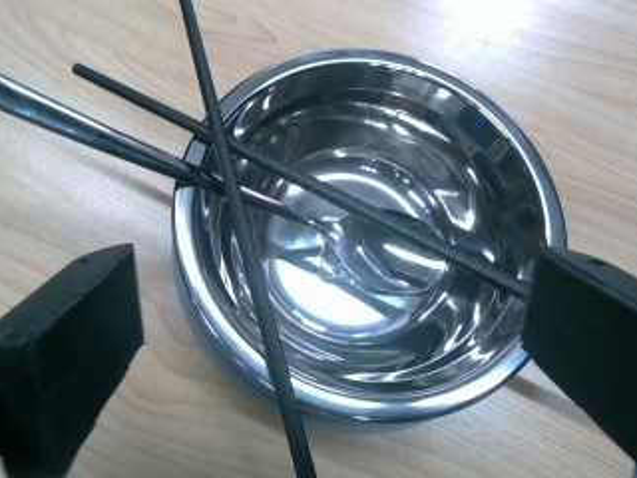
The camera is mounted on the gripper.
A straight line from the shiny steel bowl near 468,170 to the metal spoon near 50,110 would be 15.3 centimetres long.
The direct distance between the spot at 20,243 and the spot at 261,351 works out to 12.5 centimetres.
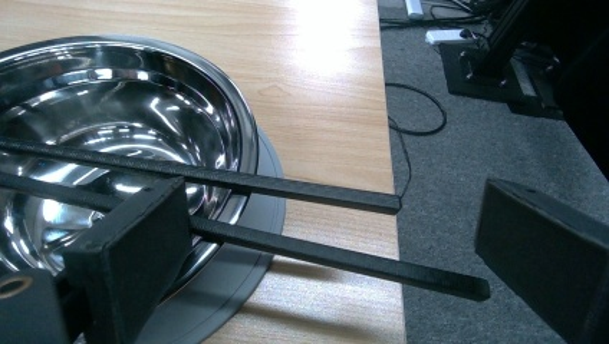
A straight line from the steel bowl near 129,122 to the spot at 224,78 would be 6.2 centimetres long.
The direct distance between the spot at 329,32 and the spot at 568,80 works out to 102.9 centimetres.
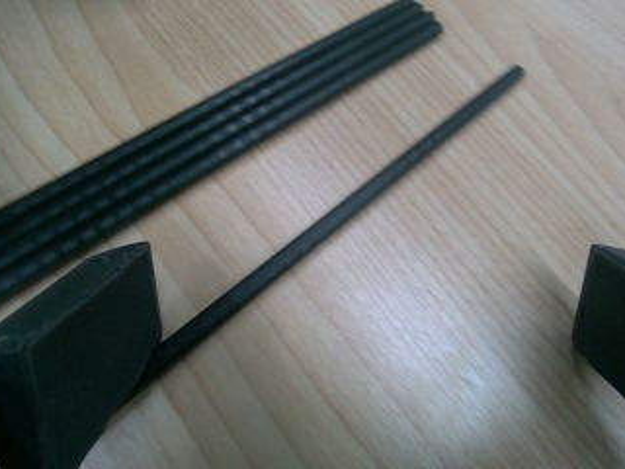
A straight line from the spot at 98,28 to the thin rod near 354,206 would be 10.1 centimetres long.
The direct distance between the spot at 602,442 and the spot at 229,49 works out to 13.7 centimetres.
